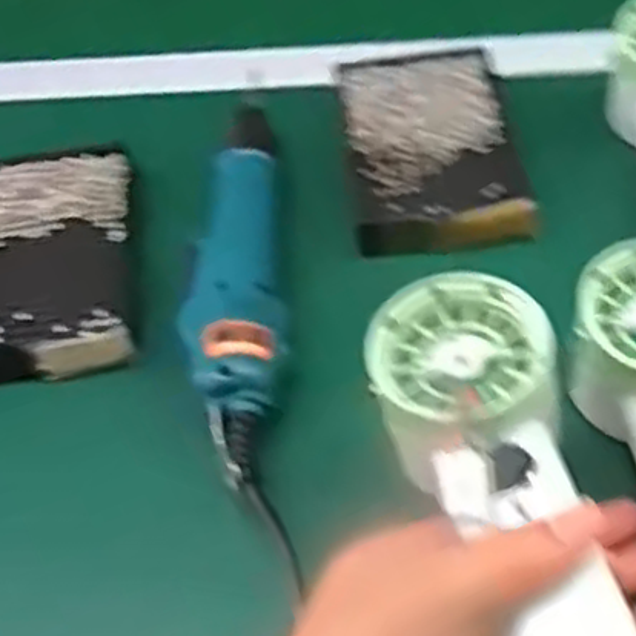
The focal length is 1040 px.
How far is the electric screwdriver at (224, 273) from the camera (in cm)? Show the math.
Edge pixels: (243, 104), (243, 491)
Actual span parallel to the image plane ≈ 18.2 cm
Apparent span = 491 − 104 = 387 px
Depth = focal length × actual span ÷ apparent span = 1040 × 18.2 ÷ 387 = 48.9 cm
